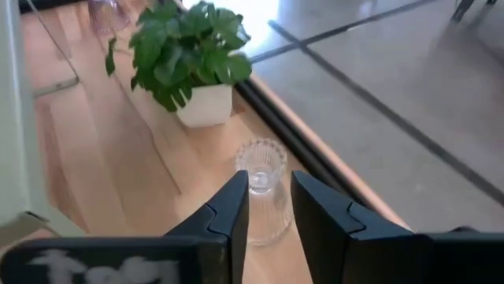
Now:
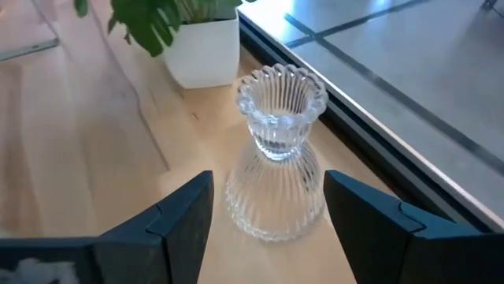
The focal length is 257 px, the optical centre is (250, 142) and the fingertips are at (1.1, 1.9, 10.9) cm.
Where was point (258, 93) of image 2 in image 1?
[248, 157]
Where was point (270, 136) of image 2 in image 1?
[256, 185]
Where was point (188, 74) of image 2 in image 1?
[193, 118]
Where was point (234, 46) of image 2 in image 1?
[228, 99]
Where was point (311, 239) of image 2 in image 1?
[282, 243]
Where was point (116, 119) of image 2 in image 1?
[136, 152]
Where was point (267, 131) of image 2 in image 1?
[254, 182]
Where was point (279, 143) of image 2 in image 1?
[261, 188]
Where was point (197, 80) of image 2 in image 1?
[199, 122]
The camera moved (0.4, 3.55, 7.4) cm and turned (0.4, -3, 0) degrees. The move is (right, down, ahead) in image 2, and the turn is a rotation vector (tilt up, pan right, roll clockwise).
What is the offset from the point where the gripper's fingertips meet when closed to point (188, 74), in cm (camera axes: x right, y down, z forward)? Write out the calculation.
Same point in image 1: (193, 118)
Lens distortion: small
Corrected for the turn = (193, 118) rotated by (-0.4, 3, 0) degrees = (207, 120)
Shift in y = 120 - 74 = 46 px
Pixels from centre = 120 - 142 = -22 px
Depth = (focal length * move down - pixels from centre * move ahead) / shift = (257 * 3.55 - (-22) * 7.4) / 46 = (912.35 - (-162.8)) / 46 = 1075.15 / 46 = 23.4 cm
Right of the camera = (x - centre x) * depth / focal length = (188 - 250) * 23.4 / 257 = -5.6 cm
Down from the camera = (y - centre y) * depth / focal length = (74 - 142) * 23.4 / 257 = -6.2 cm
Offset = (right, down, depth) - fingertips = (-5.6, -6.2, 23.4) - (1.1, 1.9, 10.9) = (-6.7, -8.1, 12.5) cm
Between the fingers? no
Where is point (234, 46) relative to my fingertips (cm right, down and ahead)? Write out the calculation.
Same point in image 1: (228, 99)
Lens distortion: small
Corrected for the turn = (228, 99) rotated by (-0.4, 3, 0) degrees = (242, 101)
Shift in y = 101 - 46 = 55 px
Pixels from centre = 101 - 142 = -41 px
Depth = (focal length * move down - pixels from centre * move ahead) / shift = (257 * 3.55 - (-41) * 7.4) / 55 = (912.35 - (-303.4)) / 55 = 1215.75 / 55 = 22.1 cm
Right of the camera = (x - centre x) * depth / focal length = (234 - 250) * 22.1 / 257 = -1.4 cm
Down from the camera = (y - centre y) * depth / focal length = (46 - 142) * 22.1 / 257 = -8.3 cm
Offset = (right, down, depth) - fingertips = (-1.4, -8.3, 22.1) - (1.1, 1.9, 10.9) = (-2.5, -10.2, 11.2) cm
Between the fingers? no
